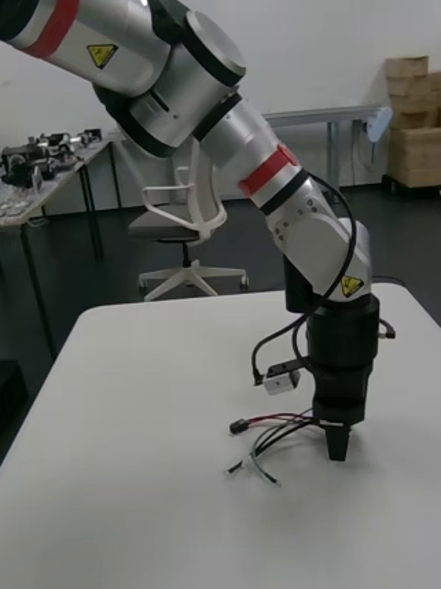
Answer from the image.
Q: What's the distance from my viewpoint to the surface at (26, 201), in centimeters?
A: 258.2 centimeters.
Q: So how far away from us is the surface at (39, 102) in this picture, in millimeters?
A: 4647 millimeters.
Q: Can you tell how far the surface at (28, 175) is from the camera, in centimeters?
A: 285.4 centimeters.
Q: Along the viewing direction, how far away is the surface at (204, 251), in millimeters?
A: 4028 millimeters.
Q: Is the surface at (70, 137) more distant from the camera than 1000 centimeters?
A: No.
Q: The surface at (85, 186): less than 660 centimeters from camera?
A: Yes.
